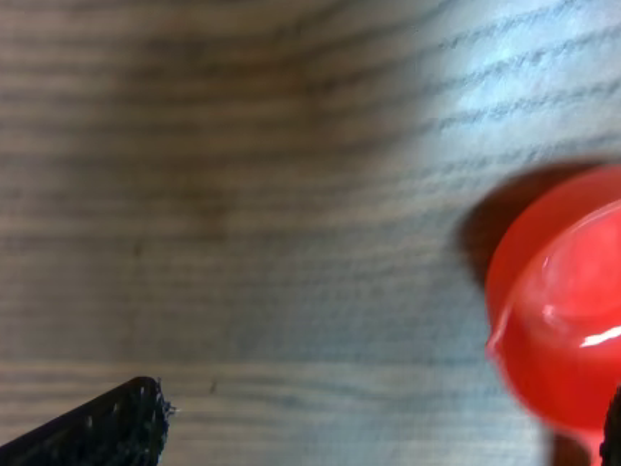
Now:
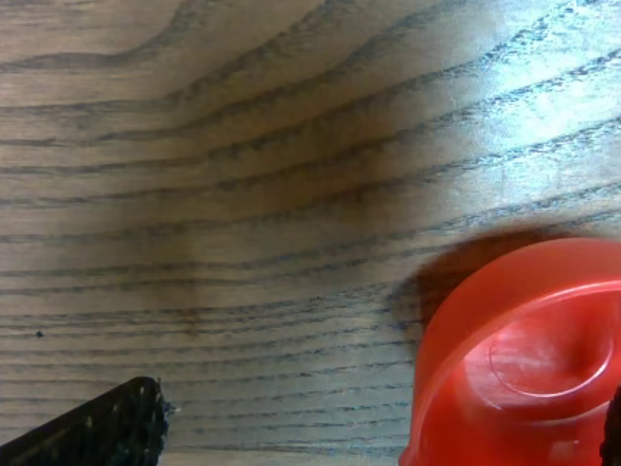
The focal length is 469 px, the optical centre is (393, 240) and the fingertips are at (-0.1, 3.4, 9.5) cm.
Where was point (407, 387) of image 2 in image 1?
[470, 302]
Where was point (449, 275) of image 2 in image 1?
[509, 204]
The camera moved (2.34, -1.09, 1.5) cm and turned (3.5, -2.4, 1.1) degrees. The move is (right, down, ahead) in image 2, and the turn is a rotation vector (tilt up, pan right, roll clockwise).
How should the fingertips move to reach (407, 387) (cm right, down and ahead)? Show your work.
In image 1: (470, 302)
Lens distortion: small
Corrected for the turn = (470, 302) rotated by (-3.5, 2.4, -1.1) degrees = (493, 330)
Parallax in x = 493 - 407 = 86 px
Pixels from centre = 493 - 393 = 100 px
Depth = (focal length * move right - pixels from centre * move ahead) / parallax = (469 * 2.34 - 100 * 1.5) / 86 = (1097.46 - 150) / 86 = 947.46 / 86 = 11.0 cm
Right of the camera = (x - centre x) * depth / focal length = (407 - 393) * 11.0 / 469 = 0.3 cm
Down from the camera = (y - centre y) * depth / focal length = (387 - 240) * 11.0 / 469 = 3.4 cm
From the fingertips = (right, down, depth) - fingertips = (0.3, 3.4, 11.0) - (-0.1, 3.4, 9.5) = (0.4, 0.0, 1.5) cm
Is that point where the fingertips would close? maybe
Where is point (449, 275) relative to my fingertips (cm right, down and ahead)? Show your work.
In image 1: (509, 204)
Lens distortion: small
Corrected for the turn = (509, 204) rotated by (-3.5, 2.4, -1.1) degrees = (529, 230)
Parallax in x = 529 - 449 = 80 px
Pixels from centre = 529 - 393 = 136 px
Depth = (focal length * move right - pixels from centre * move ahead) / parallax = (469 * 2.34 - 136 * 1.5) / 80 = (1097.46 - 204) / 80 = 893.46 / 80 = 11.2 cm
Right of the camera = (x - centre x) * depth / focal length = (449 - 393) * 11.2 / 469 = 1.3 cm
Down from the camera = (y - centre y) * depth / focal length = (275 - 240) * 11.2 / 469 = 0.8 cm
From the fingertips = (right, down, depth) - fingertips = (1.3, 0.8, 11.2) - (-0.1, 3.4, 9.5) = (1.4, -2.6, 1.7) cm
Is that point where the fingertips would close? no
